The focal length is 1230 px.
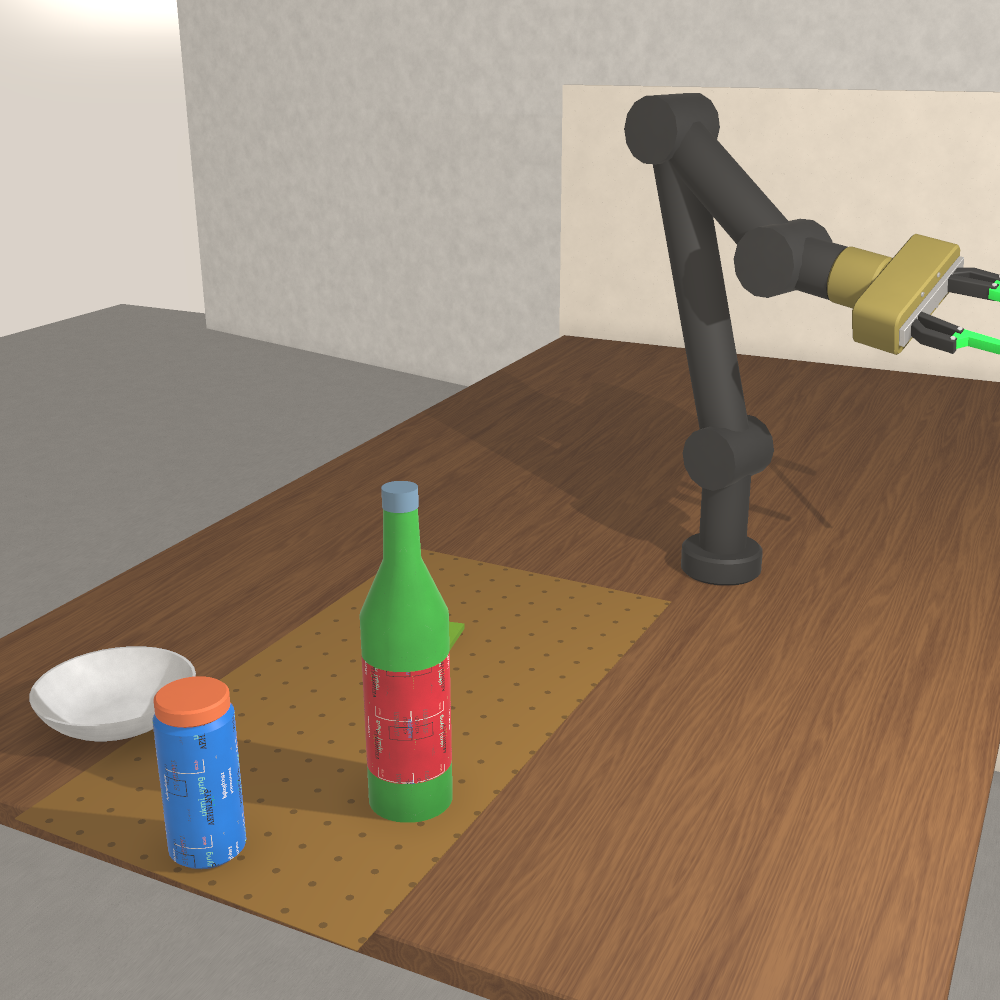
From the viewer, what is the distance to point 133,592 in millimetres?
1530

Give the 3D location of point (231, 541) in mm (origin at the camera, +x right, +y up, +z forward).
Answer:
(-366, -57, 1680)

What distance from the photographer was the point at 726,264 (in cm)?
257.2

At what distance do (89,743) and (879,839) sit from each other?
746mm

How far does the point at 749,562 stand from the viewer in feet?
5.033

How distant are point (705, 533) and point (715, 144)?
470mm

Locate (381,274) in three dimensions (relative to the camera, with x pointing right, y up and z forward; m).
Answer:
(-0.546, 1.040, 5.683)

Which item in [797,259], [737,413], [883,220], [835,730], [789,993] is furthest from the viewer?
[883,220]

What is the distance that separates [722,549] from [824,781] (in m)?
0.448

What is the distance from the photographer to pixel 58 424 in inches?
198.24

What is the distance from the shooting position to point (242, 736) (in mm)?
1217

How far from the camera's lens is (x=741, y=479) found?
1.512m

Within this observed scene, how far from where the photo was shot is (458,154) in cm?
519.7

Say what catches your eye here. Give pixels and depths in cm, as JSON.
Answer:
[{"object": "jar", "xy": [199, 772], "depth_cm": 98.6}]

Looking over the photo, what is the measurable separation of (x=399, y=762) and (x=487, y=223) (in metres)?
4.369

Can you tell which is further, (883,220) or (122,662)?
(883,220)

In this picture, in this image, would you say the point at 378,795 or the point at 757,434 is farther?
the point at 757,434

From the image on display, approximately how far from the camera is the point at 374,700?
41.39 inches
